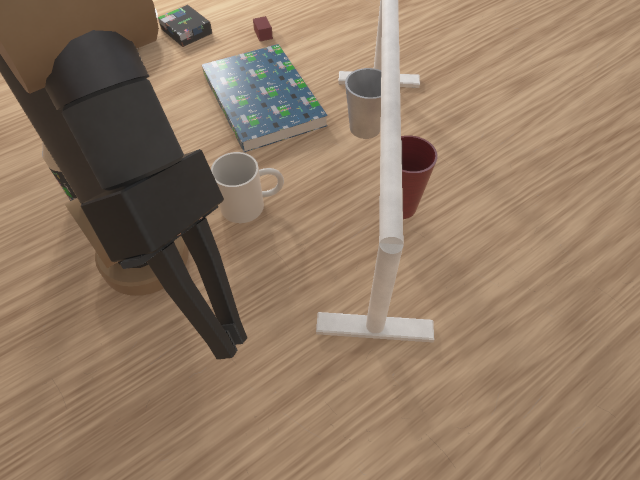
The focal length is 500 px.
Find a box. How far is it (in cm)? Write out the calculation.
Location: (185, 25)
Edges: (166, 33), (204, 17)
Size in the image = sqrt((204 - 166)**2 + (33 - 17)**2) = 41 px
True size ~ 8.8 cm
Distance = focal length * true size / size in the image = 500 * 8.8 / 41 = 107.3 cm
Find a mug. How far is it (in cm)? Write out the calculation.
Location: (247, 194)
Edges: (214, 163), (263, 204)
Size in the image = sqrt((263 - 214)**2 + (204 - 163)**2) = 64 px
True size ~ 9.8 cm
Distance = focal length * true size / size in the image = 500 * 9.8 / 64 = 76.6 cm
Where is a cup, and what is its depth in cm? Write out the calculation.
Location: (364, 107)
Edges: (363, 68), (363, 138)
Size in the image = 138 - 68 = 70 px
True size ~ 10.4 cm
Distance = focal length * true size / size in the image = 500 * 10.4 / 70 = 74.3 cm
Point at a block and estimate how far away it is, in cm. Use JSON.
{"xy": [262, 28], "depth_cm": 106.6}
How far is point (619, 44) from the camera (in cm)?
107.6
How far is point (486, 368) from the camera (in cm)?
66.5
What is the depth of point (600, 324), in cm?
70.1
